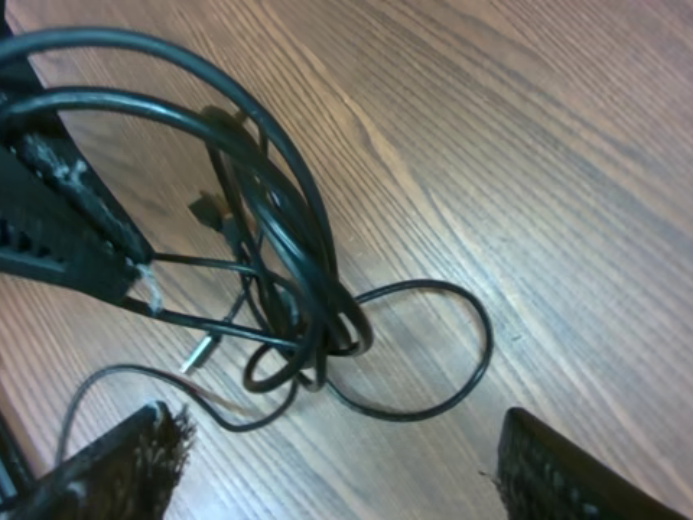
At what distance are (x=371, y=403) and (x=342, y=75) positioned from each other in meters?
0.240

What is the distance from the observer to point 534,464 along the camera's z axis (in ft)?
0.257

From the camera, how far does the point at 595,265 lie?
30.1cm

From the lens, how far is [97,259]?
11.5cm

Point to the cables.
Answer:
(301, 275)

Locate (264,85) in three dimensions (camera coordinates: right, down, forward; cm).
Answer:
(-6.4, -13.6, 36.5)

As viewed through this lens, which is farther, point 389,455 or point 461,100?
point 461,100

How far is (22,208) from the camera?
0.342 feet

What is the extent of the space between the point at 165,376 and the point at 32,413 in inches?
4.66

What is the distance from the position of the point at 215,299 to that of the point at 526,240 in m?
0.224

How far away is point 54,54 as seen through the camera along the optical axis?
0.411 metres

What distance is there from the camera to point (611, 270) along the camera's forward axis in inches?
11.77

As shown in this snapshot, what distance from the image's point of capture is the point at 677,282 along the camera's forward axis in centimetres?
29.0

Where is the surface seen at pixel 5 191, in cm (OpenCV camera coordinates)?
(-7.4, -1.5, 10.1)

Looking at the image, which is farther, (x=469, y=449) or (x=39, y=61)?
(x=39, y=61)

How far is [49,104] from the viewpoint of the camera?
11.1cm

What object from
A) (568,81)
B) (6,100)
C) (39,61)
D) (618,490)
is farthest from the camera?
(39,61)

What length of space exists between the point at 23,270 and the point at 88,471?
0.257ft
